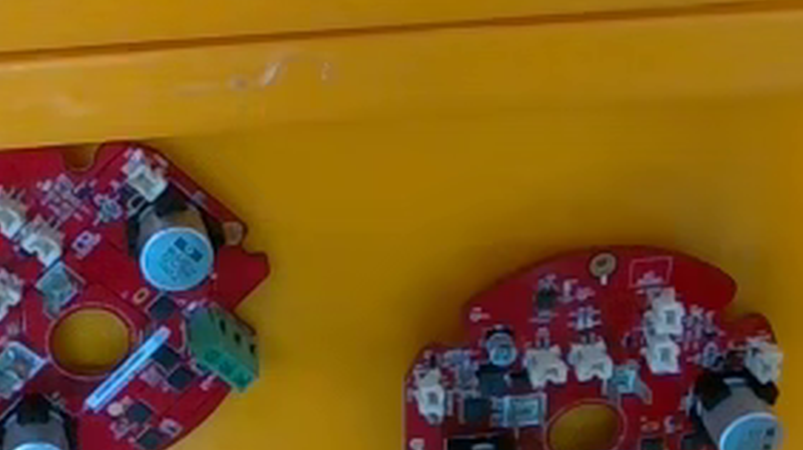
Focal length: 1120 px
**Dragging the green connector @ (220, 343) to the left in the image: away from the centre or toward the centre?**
away from the centre

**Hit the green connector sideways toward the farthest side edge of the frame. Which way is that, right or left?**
right

